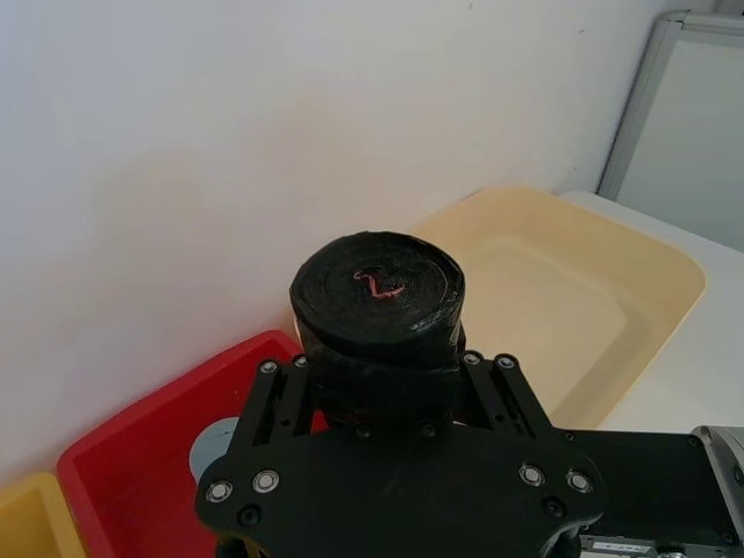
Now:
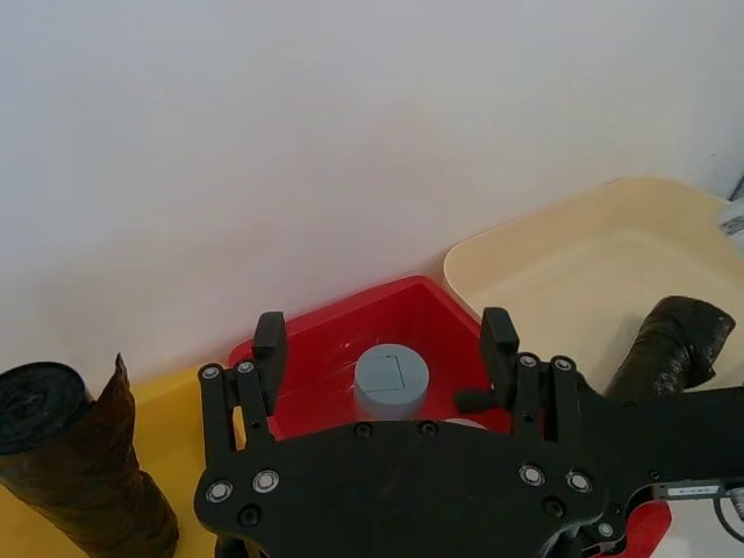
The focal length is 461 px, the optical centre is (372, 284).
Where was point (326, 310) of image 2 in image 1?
[171, 387]
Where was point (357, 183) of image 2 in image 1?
[170, 256]
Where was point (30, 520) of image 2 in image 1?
out of view
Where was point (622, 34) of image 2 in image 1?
[437, 63]
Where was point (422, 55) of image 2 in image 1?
[208, 120]
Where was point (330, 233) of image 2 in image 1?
[154, 310]
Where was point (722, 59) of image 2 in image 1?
[550, 70]
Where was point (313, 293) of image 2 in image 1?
[153, 371]
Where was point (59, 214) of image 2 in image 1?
out of view
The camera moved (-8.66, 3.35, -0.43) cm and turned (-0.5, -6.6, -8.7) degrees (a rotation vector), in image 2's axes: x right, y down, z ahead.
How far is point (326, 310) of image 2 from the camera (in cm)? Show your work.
In image 1: (171, 387)
Lens distortion: small
With the camera's turn undone = (171, 387) rotated by (0.5, 6.6, 8.7) degrees = (219, 352)
Disparity in x = 219 - 326 = -107 px
Pixels from centre = 219 - 372 = -153 px
Depth = (focal length * move right - pixels from centre * move ahead) / disparity = (461 * (-8.66) - (-153) * (-0.43)) / (-107) = (-3992.26 - 65.79) / (-107) = -4058.05 / (-107) = 37.9 cm
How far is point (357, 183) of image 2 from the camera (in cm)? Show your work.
In image 1: (170, 256)
Lens distortion: small
With the camera's turn undone = (170, 256) rotated by (0.5, 6.6, 8.7) degrees = (237, 228)
Disparity in x = 237 - 357 = -120 px
Pixels from centre = 237 - 372 = -135 px
Depth = (focal length * move right - pixels from centre * move ahead) / disparity = (461 * (-8.66) - (-135) * (-0.43)) / (-120) = (-3992.26 - 58.05) / (-120) = -4050.31 / (-120) = 33.8 cm
